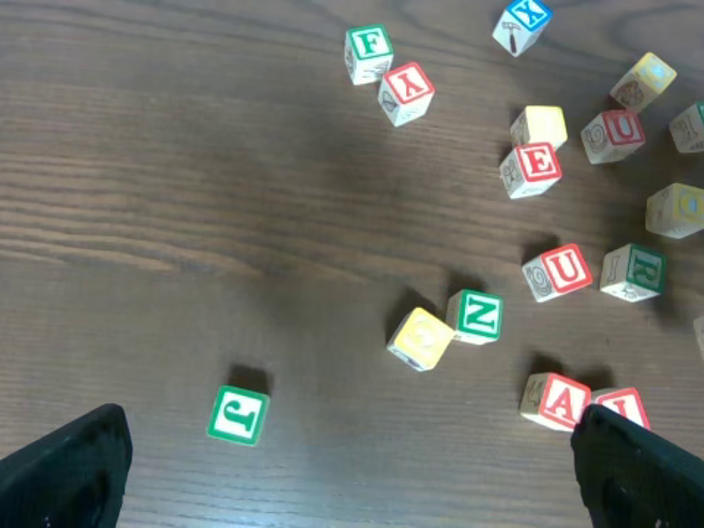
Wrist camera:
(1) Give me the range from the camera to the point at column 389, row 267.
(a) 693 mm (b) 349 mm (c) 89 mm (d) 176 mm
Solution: (b) 349 mm
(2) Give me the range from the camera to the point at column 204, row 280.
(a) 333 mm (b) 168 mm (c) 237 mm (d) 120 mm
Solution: (a) 333 mm
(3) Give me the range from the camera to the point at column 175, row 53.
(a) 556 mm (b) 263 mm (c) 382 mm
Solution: (c) 382 mm
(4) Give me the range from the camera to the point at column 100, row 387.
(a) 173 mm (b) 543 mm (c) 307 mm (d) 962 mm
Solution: (c) 307 mm
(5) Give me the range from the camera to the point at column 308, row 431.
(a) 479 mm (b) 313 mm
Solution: (b) 313 mm
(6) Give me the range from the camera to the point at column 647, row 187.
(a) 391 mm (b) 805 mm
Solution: (a) 391 mm
